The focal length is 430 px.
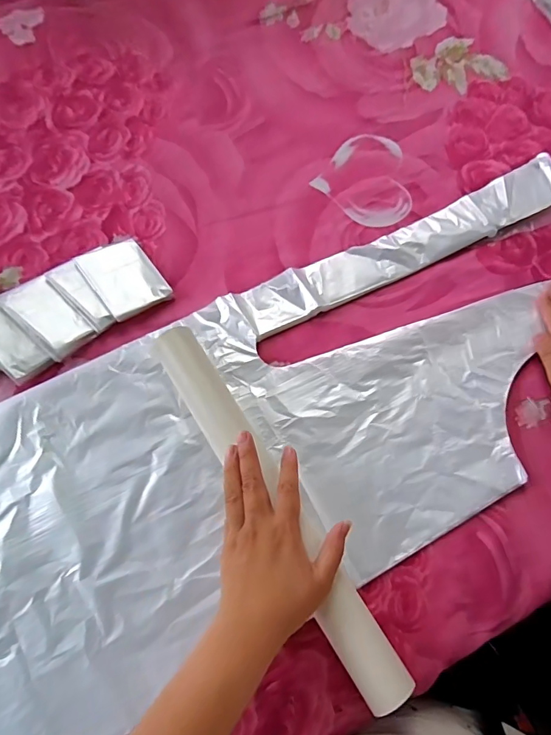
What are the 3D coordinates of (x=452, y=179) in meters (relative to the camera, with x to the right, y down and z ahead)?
(0.211, -0.215, 0.516)

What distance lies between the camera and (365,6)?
2.090 ft

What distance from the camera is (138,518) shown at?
0.39 metres

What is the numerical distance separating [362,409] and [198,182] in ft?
1.06

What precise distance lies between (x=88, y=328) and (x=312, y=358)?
0.23 m

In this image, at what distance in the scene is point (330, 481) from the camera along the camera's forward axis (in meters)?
0.39

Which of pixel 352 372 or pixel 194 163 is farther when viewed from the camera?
pixel 194 163

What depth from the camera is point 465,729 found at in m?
0.32

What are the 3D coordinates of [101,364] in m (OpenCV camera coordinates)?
(-0.163, 0.002, 0.447)

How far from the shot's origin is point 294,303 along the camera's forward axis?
462 millimetres

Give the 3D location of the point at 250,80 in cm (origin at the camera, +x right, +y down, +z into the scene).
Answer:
(-2.2, -34.7, 59.5)

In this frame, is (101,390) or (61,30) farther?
(61,30)

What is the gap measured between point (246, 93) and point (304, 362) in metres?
0.36

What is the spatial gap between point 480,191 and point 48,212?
1.573 ft

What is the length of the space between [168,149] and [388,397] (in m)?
0.39

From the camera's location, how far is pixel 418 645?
330 mm

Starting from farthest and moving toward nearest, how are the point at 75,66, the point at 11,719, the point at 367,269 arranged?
the point at 75,66 → the point at 367,269 → the point at 11,719

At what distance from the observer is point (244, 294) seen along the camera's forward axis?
1.534ft

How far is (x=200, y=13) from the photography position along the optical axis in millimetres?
642

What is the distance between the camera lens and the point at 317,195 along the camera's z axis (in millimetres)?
523

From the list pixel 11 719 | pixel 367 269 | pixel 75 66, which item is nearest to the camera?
pixel 11 719

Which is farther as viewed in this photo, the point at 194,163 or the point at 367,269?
the point at 194,163

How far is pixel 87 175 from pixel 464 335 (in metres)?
0.46
